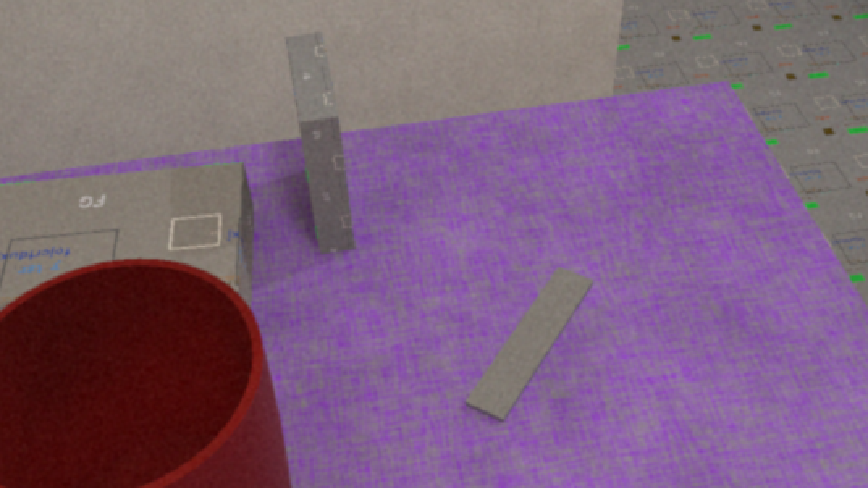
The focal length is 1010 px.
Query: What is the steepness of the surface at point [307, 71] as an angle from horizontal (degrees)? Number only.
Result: 0
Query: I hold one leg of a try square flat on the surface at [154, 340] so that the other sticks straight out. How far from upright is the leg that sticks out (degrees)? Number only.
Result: 89
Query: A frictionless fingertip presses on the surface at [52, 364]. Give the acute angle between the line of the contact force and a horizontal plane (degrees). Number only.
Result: 1
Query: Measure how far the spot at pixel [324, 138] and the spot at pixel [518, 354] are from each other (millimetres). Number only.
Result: 176
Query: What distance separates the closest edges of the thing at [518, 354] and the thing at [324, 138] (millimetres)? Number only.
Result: 128
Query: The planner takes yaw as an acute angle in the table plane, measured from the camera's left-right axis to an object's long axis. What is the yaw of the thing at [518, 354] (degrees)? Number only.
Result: 59
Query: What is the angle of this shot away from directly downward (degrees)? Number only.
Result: 45
